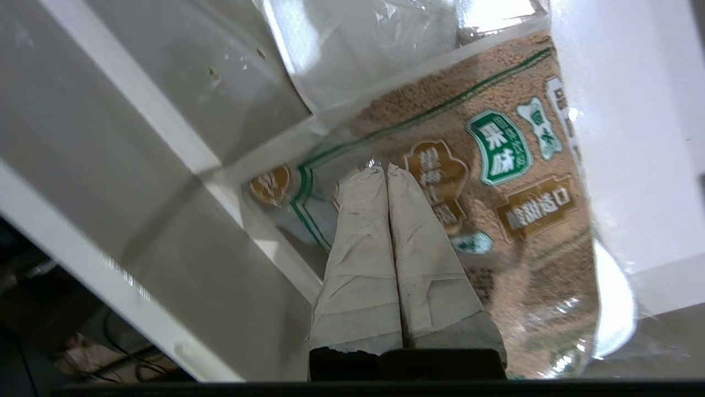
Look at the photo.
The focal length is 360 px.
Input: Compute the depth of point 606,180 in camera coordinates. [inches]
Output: 10.7 in
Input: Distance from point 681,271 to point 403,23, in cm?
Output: 30.6 cm
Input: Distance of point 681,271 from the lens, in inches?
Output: 11.6 in
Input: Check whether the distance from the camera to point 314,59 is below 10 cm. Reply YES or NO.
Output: NO
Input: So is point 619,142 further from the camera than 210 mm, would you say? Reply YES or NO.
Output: YES
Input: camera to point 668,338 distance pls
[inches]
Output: 12.6 in
